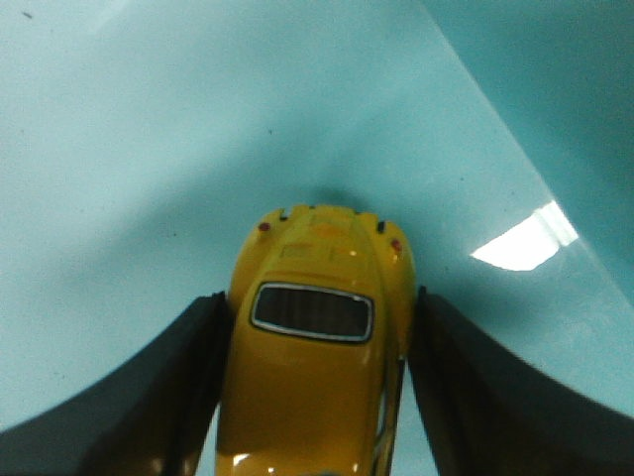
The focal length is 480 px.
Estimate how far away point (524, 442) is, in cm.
6.6
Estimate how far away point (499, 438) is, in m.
0.073
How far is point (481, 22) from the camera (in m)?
0.140
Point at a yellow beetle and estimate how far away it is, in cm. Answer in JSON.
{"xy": [322, 292], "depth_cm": 10.3}
